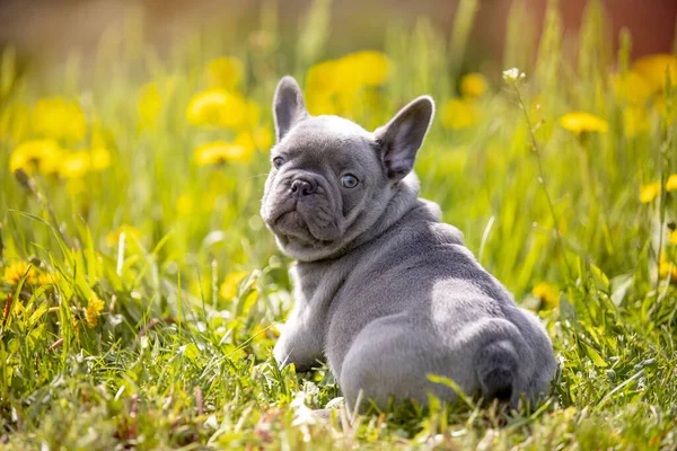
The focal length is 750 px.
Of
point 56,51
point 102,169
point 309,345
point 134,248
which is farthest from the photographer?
point 56,51

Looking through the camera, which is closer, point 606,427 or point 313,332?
point 606,427

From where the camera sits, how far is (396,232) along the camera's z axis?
3.55 m

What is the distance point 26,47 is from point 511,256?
9.10m

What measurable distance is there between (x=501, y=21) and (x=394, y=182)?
7.21 meters

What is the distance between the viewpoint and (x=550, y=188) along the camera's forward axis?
16.3ft

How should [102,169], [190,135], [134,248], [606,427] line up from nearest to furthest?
[606,427], [134,248], [102,169], [190,135]

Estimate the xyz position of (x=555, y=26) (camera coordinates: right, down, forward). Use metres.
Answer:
(1.26, -1.16, 4.36)

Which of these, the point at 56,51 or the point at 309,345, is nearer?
the point at 309,345

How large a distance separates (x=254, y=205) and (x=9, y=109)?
202cm

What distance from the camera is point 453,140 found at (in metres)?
6.61

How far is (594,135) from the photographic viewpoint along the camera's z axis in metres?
4.80

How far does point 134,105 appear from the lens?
22.2 feet

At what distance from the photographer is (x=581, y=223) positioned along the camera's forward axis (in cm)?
473

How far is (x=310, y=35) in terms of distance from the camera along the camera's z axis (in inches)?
210

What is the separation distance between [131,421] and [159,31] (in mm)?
9818

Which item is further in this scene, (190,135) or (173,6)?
(173,6)

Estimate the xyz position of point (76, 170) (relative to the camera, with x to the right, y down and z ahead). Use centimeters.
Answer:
(-168, -35, 482)

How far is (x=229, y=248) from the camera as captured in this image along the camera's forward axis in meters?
4.82

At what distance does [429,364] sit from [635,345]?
137 cm

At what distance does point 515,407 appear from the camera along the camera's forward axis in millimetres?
2789

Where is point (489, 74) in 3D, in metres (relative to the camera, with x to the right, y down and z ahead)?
(1.64, -1.64, 8.18)

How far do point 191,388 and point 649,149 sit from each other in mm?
3835
